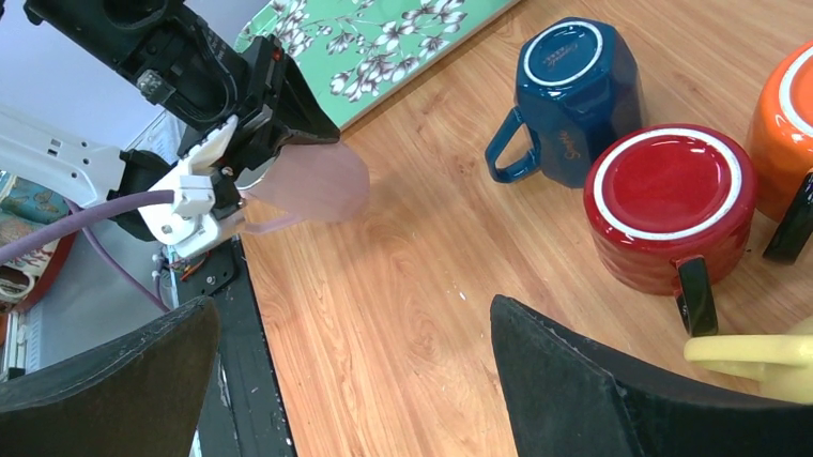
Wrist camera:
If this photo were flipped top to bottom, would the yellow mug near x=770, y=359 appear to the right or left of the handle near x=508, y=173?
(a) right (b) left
a
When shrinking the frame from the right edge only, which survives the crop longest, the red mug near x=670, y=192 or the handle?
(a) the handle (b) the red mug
a
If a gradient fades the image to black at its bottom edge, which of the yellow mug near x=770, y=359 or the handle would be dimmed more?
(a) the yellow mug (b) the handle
a
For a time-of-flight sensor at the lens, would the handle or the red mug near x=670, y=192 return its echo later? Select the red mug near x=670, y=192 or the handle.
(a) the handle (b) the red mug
a
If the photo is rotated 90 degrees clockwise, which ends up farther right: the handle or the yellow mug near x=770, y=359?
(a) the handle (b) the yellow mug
a
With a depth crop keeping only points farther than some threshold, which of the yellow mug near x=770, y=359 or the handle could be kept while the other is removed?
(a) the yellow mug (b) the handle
b
